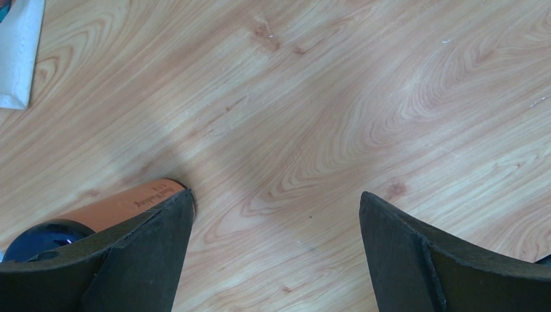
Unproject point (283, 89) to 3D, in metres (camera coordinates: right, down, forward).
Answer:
(0.006, -0.056, 0.266)

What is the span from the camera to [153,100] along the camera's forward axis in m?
0.276

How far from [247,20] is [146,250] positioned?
8.66 inches

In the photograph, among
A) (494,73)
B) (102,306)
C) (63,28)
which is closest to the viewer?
(102,306)

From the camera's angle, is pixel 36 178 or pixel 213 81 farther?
pixel 36 178

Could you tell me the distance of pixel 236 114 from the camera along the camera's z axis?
0.271 m

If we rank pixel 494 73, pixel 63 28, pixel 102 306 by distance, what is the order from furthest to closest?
pixel 63 28
pixel 494 73
pixel 102 306

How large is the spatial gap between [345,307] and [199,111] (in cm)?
21.8

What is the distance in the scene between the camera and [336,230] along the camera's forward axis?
27.3cm

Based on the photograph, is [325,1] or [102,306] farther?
[325,1]

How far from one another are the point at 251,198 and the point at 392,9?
0.638 ft

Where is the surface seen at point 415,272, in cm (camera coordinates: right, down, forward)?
(4.0, 3.3, 8.9)

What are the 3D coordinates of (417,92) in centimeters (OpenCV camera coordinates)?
(11.7, -5.2, 25.7)

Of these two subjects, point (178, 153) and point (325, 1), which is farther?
point (178, 153)

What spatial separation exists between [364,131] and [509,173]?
0.409 ft

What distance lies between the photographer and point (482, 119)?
0.254 metres

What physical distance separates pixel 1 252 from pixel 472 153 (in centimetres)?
44.3

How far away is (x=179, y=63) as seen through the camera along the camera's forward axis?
271 mm

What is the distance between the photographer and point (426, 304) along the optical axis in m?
0.082

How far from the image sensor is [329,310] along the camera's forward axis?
0.921 feet

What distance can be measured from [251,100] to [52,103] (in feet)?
0.597

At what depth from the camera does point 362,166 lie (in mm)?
266

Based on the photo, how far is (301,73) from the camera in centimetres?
26.3
